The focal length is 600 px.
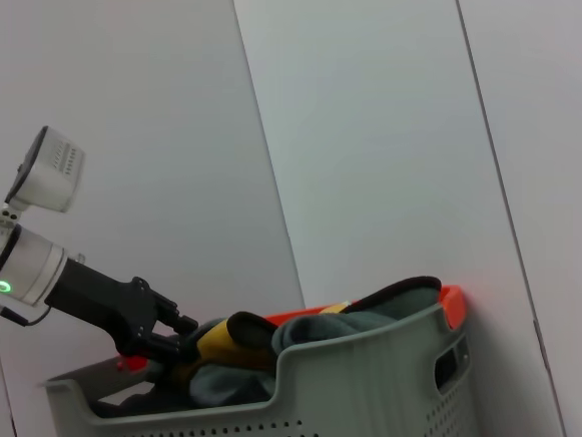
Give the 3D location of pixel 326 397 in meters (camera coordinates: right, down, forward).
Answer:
(0.024, 0.120, 0.406)

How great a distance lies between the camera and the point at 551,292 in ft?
1.69

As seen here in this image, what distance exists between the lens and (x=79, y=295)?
0.49 metres

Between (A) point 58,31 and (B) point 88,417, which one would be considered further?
(A) point 58,31

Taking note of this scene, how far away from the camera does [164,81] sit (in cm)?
78.1

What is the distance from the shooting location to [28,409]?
649mm

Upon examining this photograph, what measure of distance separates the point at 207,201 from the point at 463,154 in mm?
352

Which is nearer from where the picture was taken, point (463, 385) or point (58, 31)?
point (463, 385)

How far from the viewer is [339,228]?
0.75 metres

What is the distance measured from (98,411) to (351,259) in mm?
341

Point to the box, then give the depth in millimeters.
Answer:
(359, 401), 403 millimeters

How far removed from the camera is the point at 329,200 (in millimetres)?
756

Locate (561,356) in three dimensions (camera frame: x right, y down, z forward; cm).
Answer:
(23.0, 11.7, 51.4)

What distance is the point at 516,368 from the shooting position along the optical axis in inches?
21.84

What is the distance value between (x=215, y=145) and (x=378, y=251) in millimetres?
266

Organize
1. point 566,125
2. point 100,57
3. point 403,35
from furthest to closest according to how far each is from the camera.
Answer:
point 100,57 > point 403,35 > point 566,125

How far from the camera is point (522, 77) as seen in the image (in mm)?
505

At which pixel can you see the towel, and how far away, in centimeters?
[319, 330], 45.4 centimeters

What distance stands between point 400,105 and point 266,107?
0.25 meters
